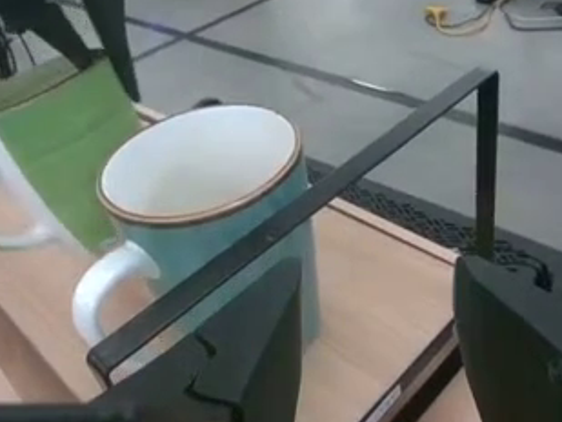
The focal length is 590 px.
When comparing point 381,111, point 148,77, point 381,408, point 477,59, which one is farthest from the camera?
point 148,77

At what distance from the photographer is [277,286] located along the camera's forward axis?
0.301ft

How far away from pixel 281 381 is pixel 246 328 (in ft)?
0.034

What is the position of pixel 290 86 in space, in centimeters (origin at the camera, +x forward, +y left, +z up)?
(262.4, -4.4, 56.2)

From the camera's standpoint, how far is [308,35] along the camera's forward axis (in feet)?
10.094

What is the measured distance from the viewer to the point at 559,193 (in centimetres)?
172.1

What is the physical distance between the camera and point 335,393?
11.78 inches

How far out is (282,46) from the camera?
3.023 metres

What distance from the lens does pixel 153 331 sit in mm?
172

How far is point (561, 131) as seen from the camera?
1973 mm

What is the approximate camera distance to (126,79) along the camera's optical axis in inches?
13.72

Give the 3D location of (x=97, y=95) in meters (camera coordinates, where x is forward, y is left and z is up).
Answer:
(0.332, 0.102, 0.065)

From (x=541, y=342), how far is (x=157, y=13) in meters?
4.000

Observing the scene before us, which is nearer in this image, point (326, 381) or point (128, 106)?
point (326, 381)

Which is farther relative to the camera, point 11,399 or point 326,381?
point 11,399

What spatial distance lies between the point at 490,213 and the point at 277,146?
121 millimetres

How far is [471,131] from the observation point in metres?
2.062

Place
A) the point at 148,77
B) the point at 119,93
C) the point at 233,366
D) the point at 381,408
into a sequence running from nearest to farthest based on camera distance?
the point at 233,366
the point at 381,408
the point at 119,93
the point at 148,77

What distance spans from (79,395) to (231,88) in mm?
2488

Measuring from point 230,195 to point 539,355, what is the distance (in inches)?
7.87

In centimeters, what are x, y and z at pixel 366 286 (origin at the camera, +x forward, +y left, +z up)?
(35.4, -5.2, -4.5)

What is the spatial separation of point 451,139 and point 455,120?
0.133m
